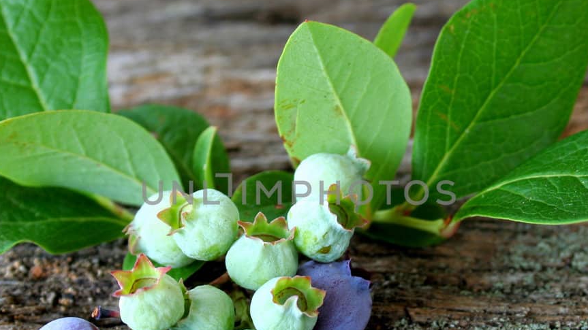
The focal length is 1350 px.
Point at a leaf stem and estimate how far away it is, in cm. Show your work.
Pixel: (415, 222)
Edges: (373, 213), (454, 229)
Span in pixels = √((454 − 373)² + (229 − 213)²) = 83 px
Real span ≈ 1.4 cm
Distance from the camera = focal length × real span / span in pixels = 1350 × 1.4 / 83 = 22.8 cm
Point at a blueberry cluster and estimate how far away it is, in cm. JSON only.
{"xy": [207, 307], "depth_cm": 19.6}
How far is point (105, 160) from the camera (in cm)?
21.9
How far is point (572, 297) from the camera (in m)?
0.23
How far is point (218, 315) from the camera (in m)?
0.20
